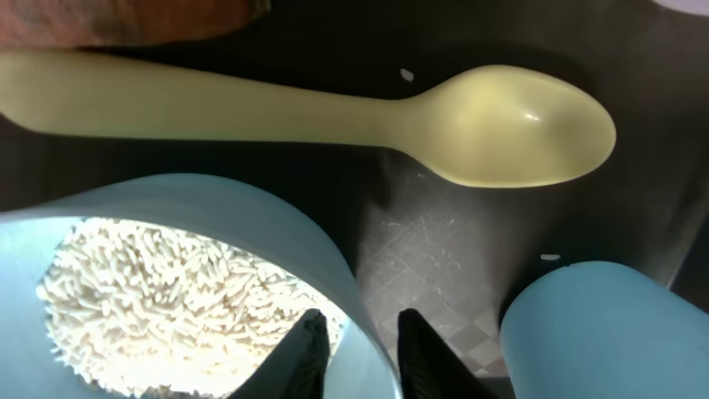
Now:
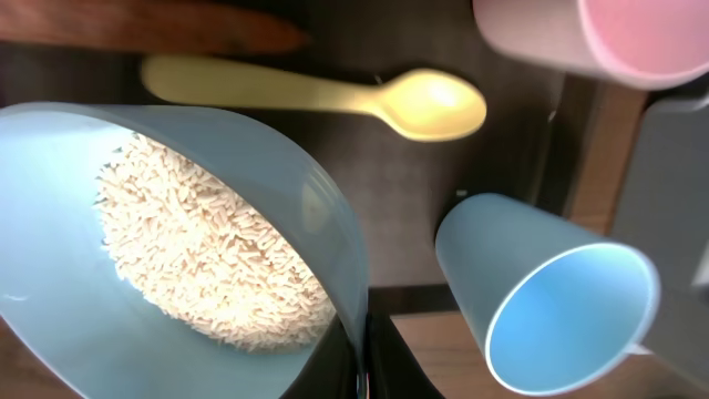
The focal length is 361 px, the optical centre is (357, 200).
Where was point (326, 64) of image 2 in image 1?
[306, 57]
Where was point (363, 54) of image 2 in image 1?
[377, 35]
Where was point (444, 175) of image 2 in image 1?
[521, 236]
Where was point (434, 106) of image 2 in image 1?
[513, 131]
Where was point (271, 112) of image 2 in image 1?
[218, 145]
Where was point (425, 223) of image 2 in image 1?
[484, 304]
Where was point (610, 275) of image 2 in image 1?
out of view
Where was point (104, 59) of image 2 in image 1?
out of view
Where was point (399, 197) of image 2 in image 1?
[442, 270]
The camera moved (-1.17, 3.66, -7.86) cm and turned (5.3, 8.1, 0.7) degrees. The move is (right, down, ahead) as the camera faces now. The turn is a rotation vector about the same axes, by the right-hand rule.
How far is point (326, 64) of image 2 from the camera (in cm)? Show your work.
Same point in image 1: (306, 57)
Lens distortion: small
Corrected for the turn = (306, 57) rotated by (-5.3, -8.1, -0.7) degrees = (253, 92)
Parallax in x = 253 - 326 = -73 px
Pixels from centre = 253 - 357 = -104 px
Depth = (focal length · move right - pixels from centre · move ahead) / parallax = (361 · (-1.17) - (-104) · (-7.86)) / (-73) = (-422.37 - 817.44) / (-73) = -1239.81 / (-73) = 17.0 cm
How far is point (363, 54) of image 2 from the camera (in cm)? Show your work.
Same point in image 1: (377, 35)
Lens distortion: small
Corrected for the turn = (377, 35) rotated by (-5.3, -8.1, -0.7) degrees = (324, 74)
Parallax in x = 324 - 363 = -39 px
Pixels from centre = 324 - 357 = -33 px
Depth = (focal length · move right - pixels from centre · move ahead) / parallax = (361 · (-1.17) - (-33) · (-7.86)) / (-39) = (-422.37 - 259.38) / (-39) = -681.75 / (-39) = 17.5 cm
